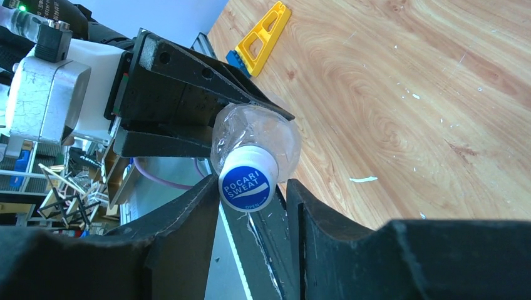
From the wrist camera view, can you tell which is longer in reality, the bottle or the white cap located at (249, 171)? The bottle
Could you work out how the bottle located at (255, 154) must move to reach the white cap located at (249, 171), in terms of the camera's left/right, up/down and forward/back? Left by 0.1 inches, down by 0.3 inches and back by 0.3 inches
